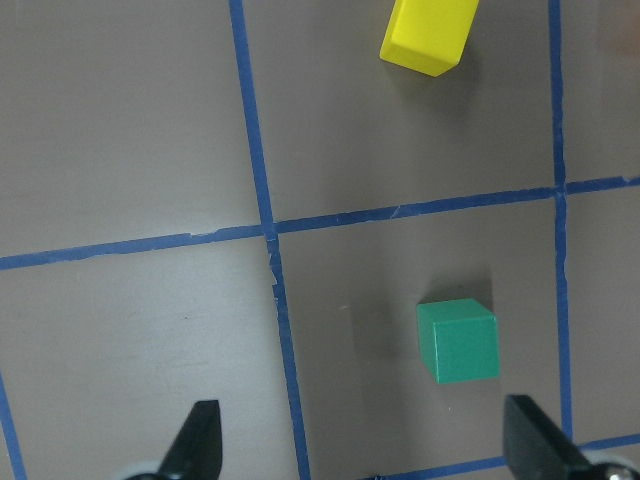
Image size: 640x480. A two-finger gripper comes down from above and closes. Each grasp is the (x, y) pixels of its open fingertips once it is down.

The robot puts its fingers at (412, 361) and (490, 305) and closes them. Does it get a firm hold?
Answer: Yes

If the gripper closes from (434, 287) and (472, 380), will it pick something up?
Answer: Yes

